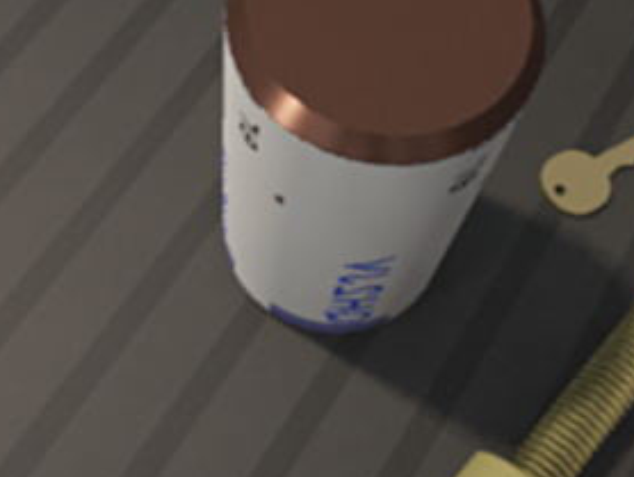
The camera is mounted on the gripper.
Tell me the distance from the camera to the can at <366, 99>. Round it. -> around 0.20 m
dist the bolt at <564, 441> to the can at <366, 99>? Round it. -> around 0.13 m
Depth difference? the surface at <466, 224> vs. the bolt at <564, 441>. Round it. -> around 0.04 m
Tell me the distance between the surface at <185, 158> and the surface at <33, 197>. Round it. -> around 0.05 m
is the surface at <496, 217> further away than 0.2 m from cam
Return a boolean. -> true
